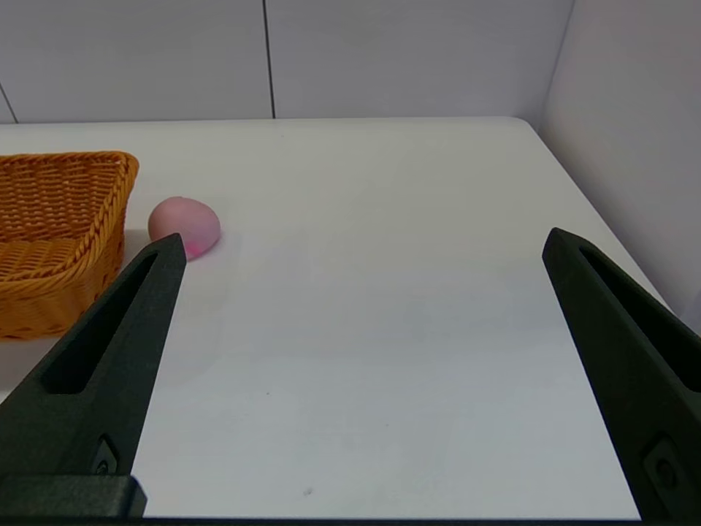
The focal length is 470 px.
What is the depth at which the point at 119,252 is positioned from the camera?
15.69 inches

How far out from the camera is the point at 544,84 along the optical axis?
2.191ft

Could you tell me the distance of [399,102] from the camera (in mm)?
674

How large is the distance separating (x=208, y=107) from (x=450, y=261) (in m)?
0.44

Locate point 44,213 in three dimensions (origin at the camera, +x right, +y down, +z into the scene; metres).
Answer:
(-0.291, -0.047, 0.428)

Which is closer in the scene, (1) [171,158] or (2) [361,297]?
(2) [361,297]

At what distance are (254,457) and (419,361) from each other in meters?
0.13

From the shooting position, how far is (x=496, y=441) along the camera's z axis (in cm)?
29.2

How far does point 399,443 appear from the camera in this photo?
0.29 meters

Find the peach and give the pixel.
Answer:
(184,226)

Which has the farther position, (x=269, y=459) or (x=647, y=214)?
(x=647, y=214)

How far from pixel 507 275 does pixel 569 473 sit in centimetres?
17.7

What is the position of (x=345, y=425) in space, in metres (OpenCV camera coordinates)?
(-0.003, 0.103, 0.298)

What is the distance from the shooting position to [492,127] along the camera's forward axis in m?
0.66

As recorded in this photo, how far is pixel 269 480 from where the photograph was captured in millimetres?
269

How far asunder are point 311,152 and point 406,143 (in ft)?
0.41

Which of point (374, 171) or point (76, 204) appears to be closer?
point (76, 204)

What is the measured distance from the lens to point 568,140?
0.62 m
